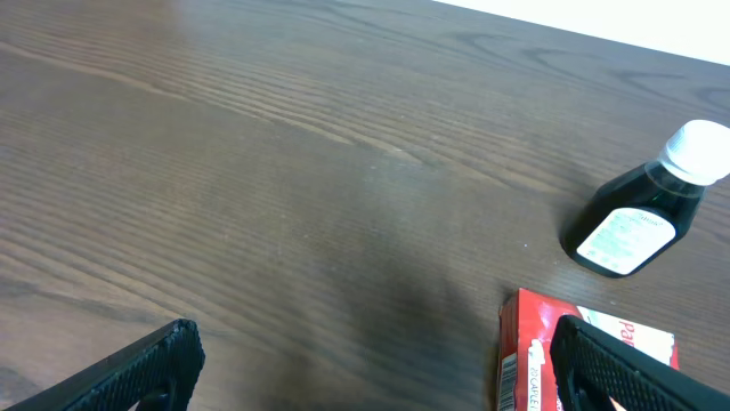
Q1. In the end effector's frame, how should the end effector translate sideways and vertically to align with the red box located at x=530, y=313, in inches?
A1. The gripper should go 3.6 inches right and 2.8 inches down.

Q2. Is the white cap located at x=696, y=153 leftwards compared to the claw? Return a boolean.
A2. False

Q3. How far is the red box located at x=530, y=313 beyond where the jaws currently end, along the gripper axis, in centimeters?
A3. About 8.7 centimeters, forward only.

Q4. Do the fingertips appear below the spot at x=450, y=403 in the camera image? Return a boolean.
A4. False.

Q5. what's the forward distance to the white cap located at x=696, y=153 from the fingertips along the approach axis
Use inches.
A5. Around 4.3 inches forward.

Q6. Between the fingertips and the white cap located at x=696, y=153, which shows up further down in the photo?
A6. In the photo, the fingertips appear further down.

